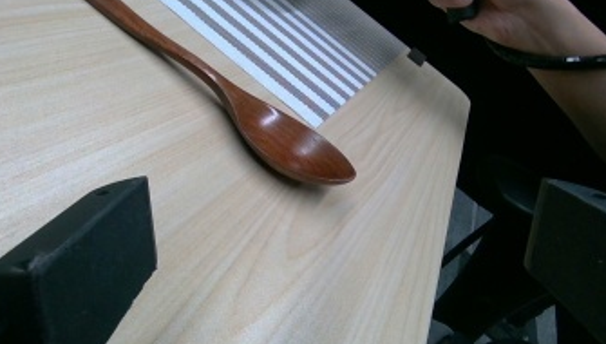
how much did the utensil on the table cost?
Can't tell from a photo.

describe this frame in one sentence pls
A glossy brown wooden spoon lies on a light wood-grain table beside a grey and white striped sheet or mat, with black gripper jaws at the left and right edges and part of a person's arm at the top right.

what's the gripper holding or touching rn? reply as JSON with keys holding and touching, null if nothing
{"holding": null, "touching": null}

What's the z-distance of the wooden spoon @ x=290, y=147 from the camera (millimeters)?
186 millimeters

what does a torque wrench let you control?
How tightly a fastener is turned.

